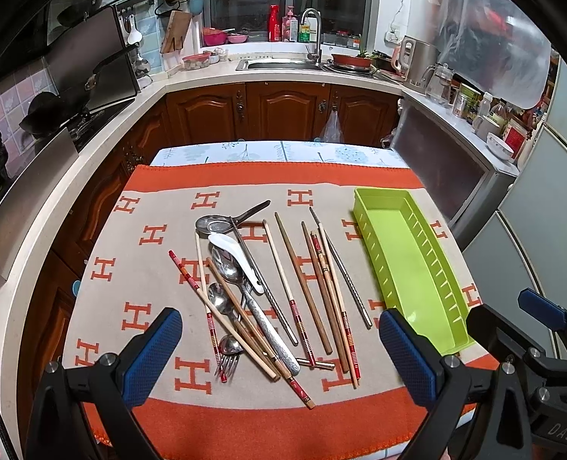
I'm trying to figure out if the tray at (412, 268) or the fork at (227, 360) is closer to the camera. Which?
the fork

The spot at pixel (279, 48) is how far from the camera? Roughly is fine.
114cm

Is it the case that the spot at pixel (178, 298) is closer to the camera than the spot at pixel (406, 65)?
yes

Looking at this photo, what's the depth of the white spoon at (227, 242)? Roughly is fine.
33cm

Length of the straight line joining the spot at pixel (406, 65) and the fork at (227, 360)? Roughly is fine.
137cm

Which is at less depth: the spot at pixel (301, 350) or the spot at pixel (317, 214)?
the spot at pixel (301, 350)

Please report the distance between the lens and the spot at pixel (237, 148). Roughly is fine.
56cm

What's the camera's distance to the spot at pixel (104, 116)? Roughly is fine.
56cm

